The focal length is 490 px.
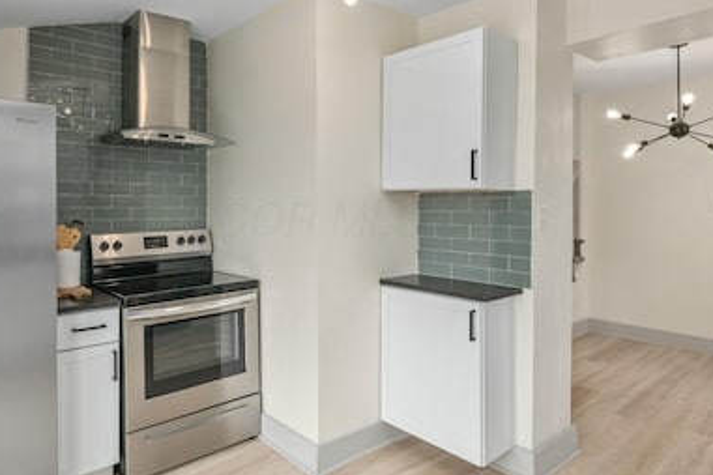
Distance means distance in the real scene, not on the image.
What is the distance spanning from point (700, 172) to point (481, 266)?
340 centimetres

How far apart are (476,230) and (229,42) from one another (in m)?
1.90

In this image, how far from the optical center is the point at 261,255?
2.84 meters

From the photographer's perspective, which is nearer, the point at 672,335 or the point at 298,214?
the point at 298,214

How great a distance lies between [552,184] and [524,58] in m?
0.66

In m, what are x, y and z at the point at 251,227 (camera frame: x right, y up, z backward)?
(-0.65, 0.07, -2.91)

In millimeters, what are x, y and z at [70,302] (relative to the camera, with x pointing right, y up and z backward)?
(-1381, -308, -2227)

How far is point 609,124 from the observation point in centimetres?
544

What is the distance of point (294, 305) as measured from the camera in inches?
104

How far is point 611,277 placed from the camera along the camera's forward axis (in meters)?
5.51

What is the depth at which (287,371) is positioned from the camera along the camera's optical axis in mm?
2704

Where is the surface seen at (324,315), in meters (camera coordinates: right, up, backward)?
(-0.18, -0.40, -2.55)

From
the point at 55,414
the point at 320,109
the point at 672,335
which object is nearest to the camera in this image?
the point at 55,414

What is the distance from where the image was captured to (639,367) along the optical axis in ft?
14.6

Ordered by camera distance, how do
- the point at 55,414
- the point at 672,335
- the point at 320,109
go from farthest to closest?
the point at 672,335 → the point at 320,109 → the point at 55,414

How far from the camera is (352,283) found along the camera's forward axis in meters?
2.69

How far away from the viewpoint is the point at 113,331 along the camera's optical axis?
7.45ft

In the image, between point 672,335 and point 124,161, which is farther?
point 672,335

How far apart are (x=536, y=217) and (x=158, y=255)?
7.09ft

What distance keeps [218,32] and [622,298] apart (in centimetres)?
473

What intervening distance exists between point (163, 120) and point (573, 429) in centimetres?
287

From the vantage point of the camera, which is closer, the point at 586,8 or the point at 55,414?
the point at 55,414

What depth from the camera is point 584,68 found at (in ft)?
14.2
